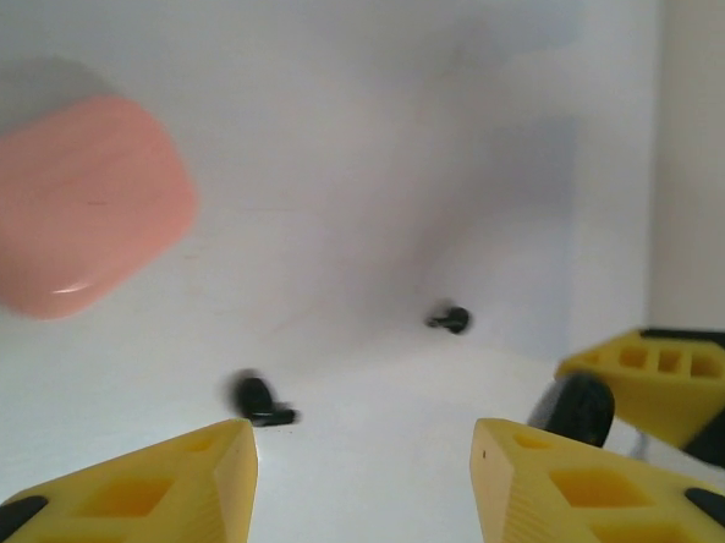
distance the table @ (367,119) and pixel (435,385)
15 centimetres.
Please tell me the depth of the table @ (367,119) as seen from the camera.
22 centimetres.
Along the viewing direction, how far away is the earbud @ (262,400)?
18 centimetres.
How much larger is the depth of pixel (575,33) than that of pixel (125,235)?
29 centimetres.
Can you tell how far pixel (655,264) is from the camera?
71 centimetres.
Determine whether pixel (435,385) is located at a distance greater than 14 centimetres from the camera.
Yes.
